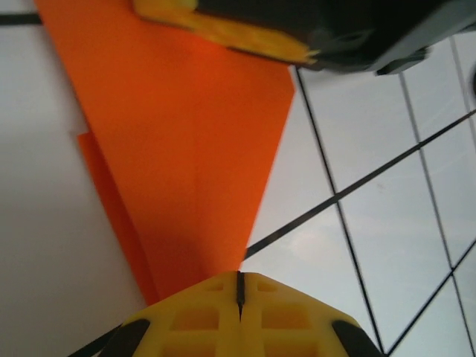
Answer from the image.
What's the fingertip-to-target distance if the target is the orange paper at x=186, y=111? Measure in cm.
Close to 6.6 cm.
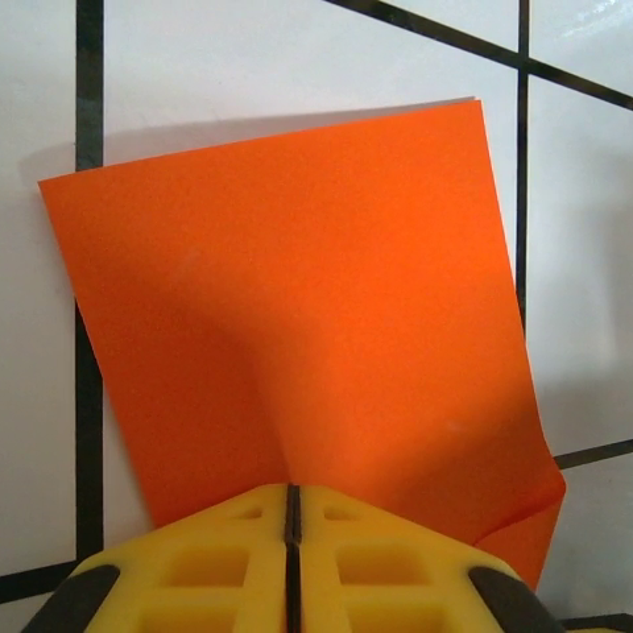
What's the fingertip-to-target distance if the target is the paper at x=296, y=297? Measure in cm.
Close to 3.8 cm.
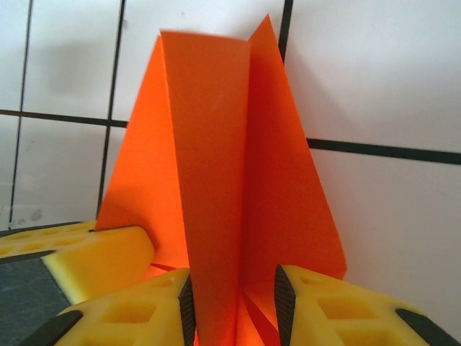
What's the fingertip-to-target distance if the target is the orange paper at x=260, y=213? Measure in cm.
Close to 2.9 cm.
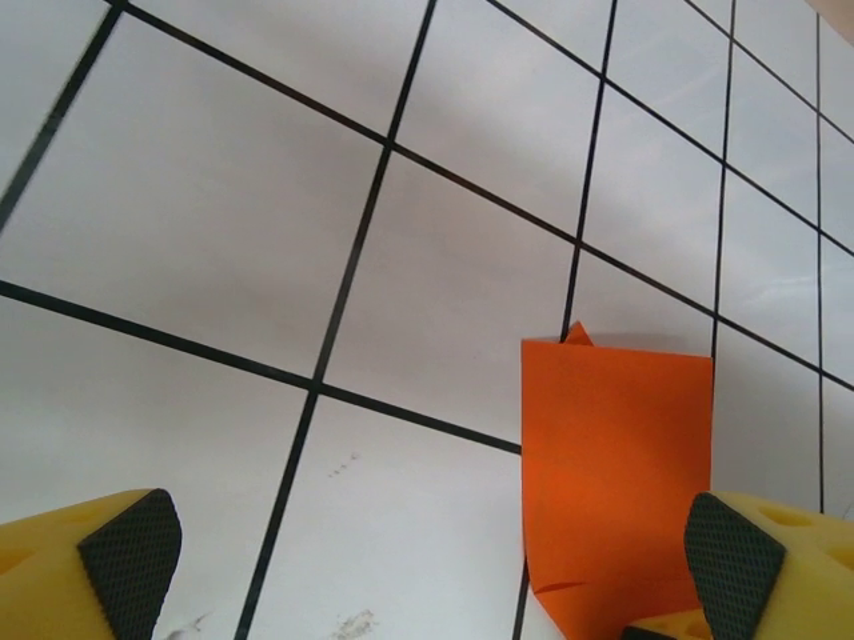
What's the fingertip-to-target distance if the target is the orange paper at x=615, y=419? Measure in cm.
Close to 16.5 cm.
